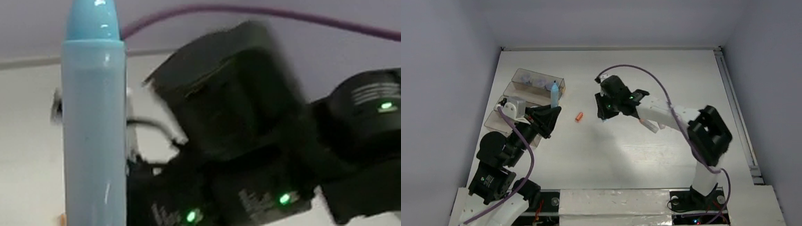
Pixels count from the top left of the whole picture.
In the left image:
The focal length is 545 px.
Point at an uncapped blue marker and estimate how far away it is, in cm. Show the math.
Pixel: (92, 113)
Edge pixels: (64, 152), (125, 152)
Size in the image = 125 - 64 = 61 px
True size ≈ 1.4 cm
Distance from the camera = focal length × true size / size in the image = 545 × 1.4 / 61 = 12.5 cm
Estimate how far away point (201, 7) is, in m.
0.968
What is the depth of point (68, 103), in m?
0.117
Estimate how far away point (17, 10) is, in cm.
77.8
